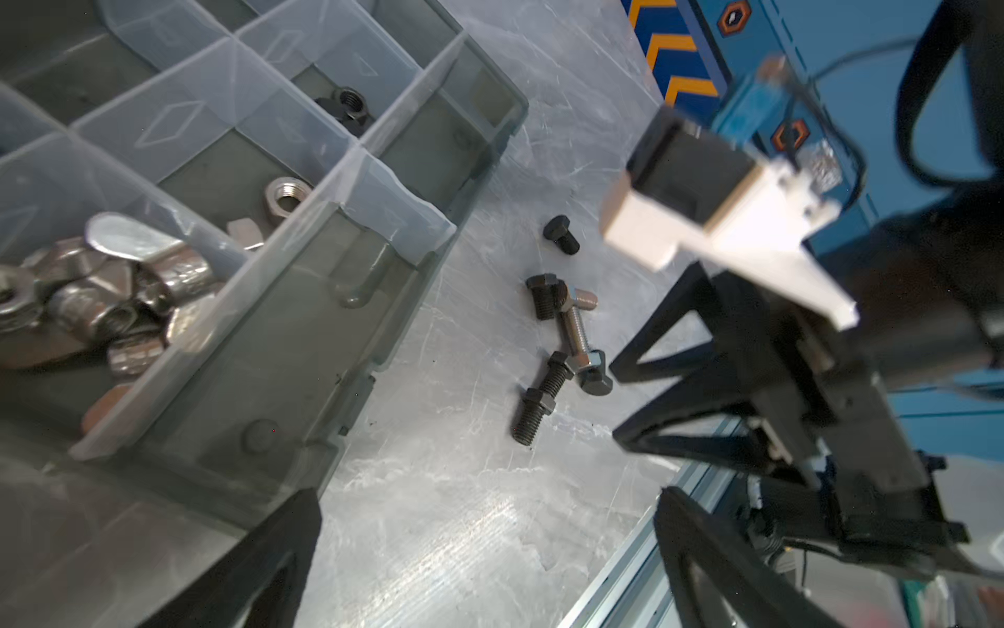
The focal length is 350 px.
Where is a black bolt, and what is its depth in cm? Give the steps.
Position in the image: (556, 232)
Edges: (552, 218), (567, 254)
Apparent size = √((567 − 552)² + (254 − 218)²) = 39 px
Actual size ≈ 3.3 cm
Distance from the camera = focal length × actual size ÷ apparent size = 350 × 3.3 ÷ 39 = 29.6 cm
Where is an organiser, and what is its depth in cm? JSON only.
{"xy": [172, 155], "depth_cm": 16.6}
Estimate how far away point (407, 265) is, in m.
0.230
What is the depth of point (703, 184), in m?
0.119
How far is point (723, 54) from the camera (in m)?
0.569
